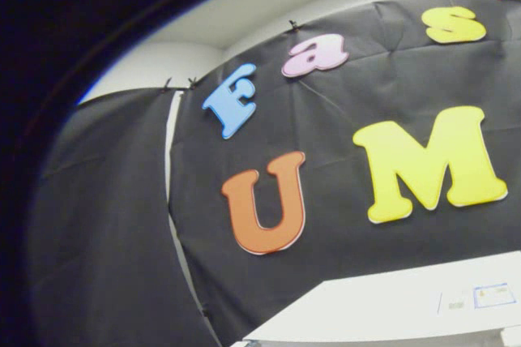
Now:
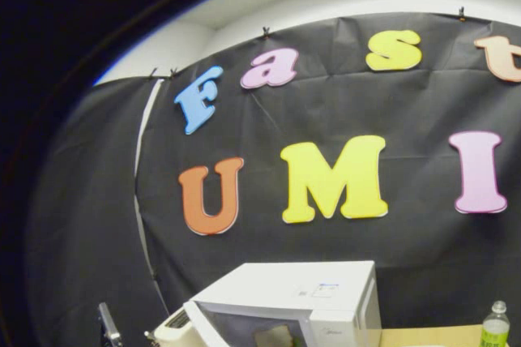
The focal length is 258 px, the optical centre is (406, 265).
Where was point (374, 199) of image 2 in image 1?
[489, 178]
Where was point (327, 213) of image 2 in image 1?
[429, 203]
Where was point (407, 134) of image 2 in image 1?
[504, 103]
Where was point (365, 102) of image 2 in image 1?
[443, 74]
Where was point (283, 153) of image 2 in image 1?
[357, 138]
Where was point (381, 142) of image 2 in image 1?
[478, 112]
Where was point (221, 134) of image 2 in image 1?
[270, 131]
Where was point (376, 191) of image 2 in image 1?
[489, 168]
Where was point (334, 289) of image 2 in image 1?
[505, 290]
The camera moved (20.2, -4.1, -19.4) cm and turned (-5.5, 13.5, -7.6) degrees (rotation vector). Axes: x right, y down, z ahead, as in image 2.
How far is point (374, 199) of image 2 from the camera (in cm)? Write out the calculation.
Match in image 1: (489, 178)
Lens distortion: too large to triangulate
Depth by eye ≈ 78.6 cm
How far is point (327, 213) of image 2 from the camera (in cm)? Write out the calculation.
Match in image 1: (429, 203)
Lens distortion: too large to triangulate
Depth by eye ≈ 79.6 cm
